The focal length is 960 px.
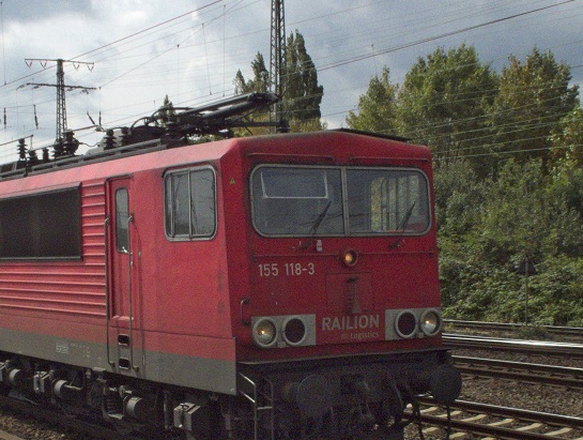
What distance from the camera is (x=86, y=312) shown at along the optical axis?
10.5m

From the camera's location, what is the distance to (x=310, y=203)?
8.76 m

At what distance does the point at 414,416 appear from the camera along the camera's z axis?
915 centimetres

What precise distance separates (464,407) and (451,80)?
49.2 m

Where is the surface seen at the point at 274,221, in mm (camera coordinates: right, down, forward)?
(-154, 14, 8460)

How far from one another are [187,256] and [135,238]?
982mm

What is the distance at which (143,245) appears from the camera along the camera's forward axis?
9.33 meters

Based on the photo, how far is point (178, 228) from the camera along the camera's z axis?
8.86 m

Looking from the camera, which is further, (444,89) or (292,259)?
(444,89)

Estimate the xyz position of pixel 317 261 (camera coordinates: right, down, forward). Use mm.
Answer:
(227, 379, 8656)

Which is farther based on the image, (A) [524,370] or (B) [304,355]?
(A) [524,370]

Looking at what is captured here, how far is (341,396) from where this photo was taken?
333 inches

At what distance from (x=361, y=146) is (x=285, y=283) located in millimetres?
1607

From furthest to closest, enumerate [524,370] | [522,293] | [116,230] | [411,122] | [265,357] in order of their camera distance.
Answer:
1. [411,122]
2. [522,293]
3. [524,370]
4. [116,230]
5. [265,357]

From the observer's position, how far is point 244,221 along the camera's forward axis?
8233 mm

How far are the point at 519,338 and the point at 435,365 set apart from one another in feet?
48.1

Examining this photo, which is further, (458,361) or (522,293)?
(522,293)

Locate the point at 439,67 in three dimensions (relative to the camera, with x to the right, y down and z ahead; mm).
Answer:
(8866, -9081, 60001)

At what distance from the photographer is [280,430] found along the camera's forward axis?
333 inches

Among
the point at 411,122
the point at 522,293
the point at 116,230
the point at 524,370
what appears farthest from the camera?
the point at 411,122

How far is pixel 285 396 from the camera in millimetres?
8053

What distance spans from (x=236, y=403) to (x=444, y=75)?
5288 cm

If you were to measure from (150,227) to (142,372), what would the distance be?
1450 millimetres
